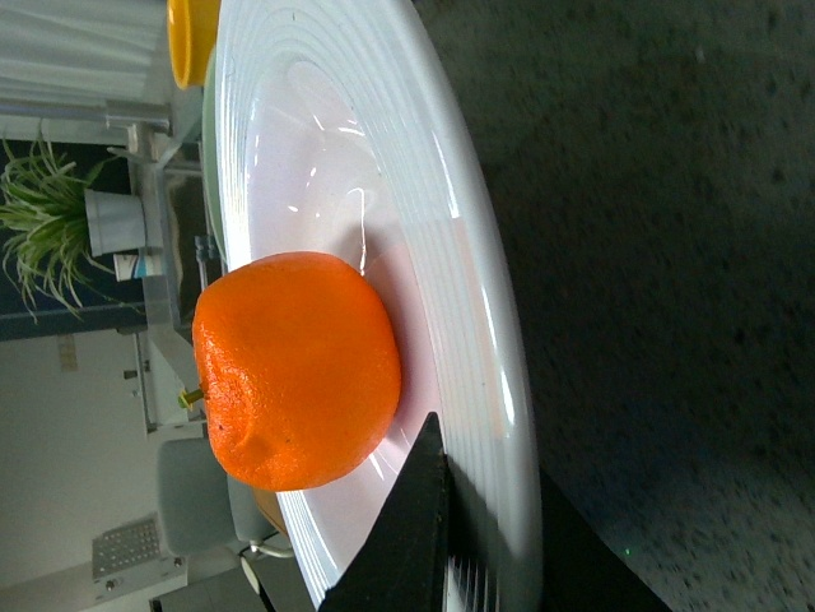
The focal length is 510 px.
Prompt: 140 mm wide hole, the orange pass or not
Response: Yes

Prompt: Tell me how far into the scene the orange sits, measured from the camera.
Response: 135 mm

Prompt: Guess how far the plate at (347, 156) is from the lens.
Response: 162 mm

